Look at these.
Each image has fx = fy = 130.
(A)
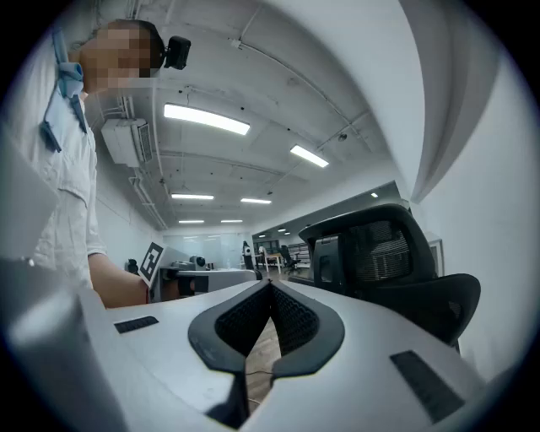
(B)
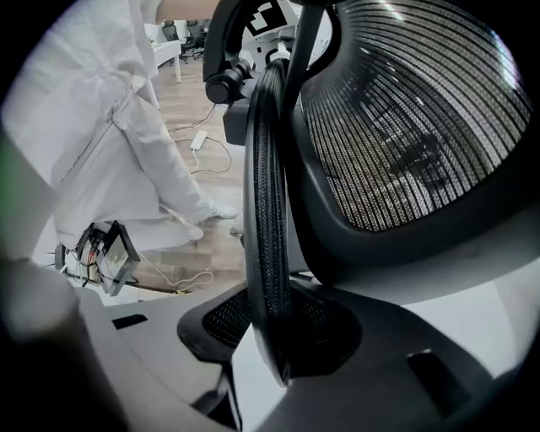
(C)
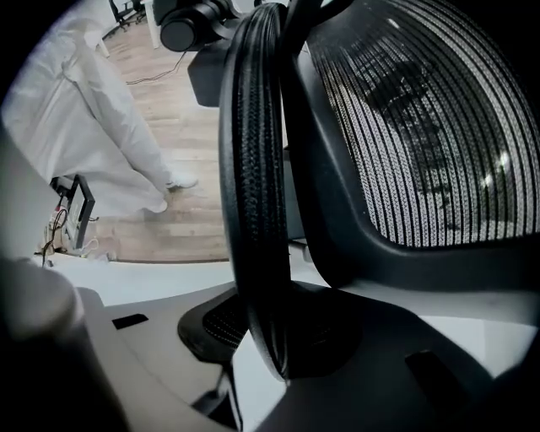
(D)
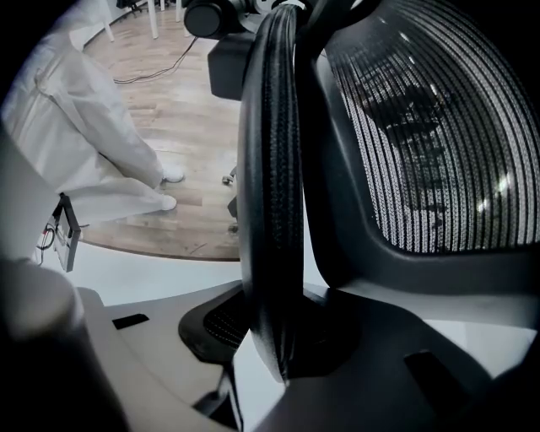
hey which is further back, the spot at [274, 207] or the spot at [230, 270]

The spot at [230, 270].

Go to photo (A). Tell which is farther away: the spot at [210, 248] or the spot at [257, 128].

The spot at [210, 248].

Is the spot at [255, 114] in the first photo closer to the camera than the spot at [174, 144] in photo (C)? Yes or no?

No.

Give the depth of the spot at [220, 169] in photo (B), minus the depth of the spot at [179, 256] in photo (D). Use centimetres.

26 centimeters.

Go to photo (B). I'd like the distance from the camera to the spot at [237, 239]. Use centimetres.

Approx. 94 centimeters.

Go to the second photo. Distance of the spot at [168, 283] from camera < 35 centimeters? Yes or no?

No.

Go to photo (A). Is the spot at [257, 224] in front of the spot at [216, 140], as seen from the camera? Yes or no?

No.

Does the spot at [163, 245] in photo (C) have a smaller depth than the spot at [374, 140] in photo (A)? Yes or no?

Yes.

